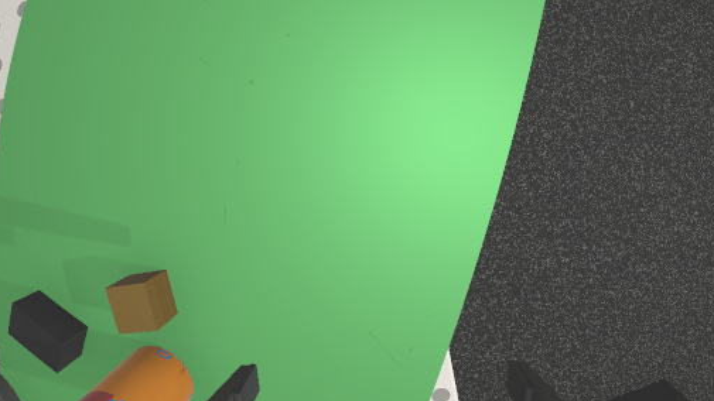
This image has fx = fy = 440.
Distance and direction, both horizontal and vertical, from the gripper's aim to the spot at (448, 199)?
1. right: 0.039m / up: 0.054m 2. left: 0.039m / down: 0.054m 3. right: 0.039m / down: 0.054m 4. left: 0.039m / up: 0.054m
1
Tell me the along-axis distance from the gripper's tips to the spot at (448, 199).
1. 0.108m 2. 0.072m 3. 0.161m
1
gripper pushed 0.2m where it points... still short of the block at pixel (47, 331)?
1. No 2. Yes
1
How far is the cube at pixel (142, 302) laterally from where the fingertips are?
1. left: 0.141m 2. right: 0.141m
1
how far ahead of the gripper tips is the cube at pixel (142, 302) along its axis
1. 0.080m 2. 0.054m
1
